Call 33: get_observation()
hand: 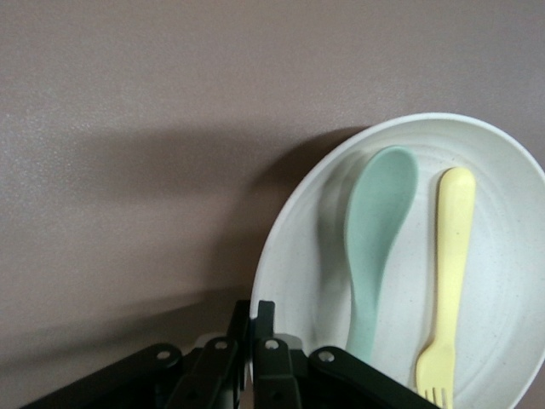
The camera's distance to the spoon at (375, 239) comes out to 15.9 cm.
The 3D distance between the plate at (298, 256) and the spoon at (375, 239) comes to 3.8 cm.
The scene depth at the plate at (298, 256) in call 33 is 15.8 cm.
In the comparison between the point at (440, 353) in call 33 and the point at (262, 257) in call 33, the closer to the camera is the point at (262, 257) in call 33.
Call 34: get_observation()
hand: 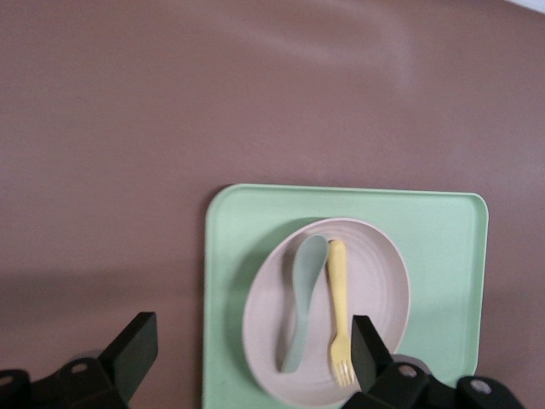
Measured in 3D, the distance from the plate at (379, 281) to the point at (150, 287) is 24.2 cm.
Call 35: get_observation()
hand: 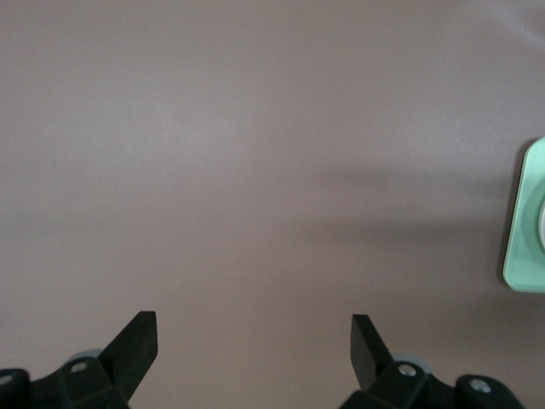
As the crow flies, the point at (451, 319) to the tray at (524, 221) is 21.1 cm.
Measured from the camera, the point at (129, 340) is 12.4 cm away.
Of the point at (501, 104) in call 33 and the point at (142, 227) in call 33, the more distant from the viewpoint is the point at (501, 104) in call 33.
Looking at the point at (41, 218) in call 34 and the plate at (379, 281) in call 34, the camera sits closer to the point at (41, 218) in call 34.
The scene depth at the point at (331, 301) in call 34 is 35.1 cm.
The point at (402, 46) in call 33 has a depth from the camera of 17.7 cm.
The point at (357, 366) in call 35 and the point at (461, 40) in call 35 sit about 57.7 cm from each other.
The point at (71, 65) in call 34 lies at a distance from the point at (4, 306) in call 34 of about 19.2 cm.
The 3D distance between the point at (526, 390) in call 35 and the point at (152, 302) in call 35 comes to 71.9 cm.
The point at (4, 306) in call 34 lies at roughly 24.9 cm from the camera.
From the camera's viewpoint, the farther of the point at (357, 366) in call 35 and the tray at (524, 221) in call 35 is the tray at (524, 221) in call 35.
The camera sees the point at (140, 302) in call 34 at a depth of 28.6 cm.
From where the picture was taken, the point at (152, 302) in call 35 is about 60.2 cm away.
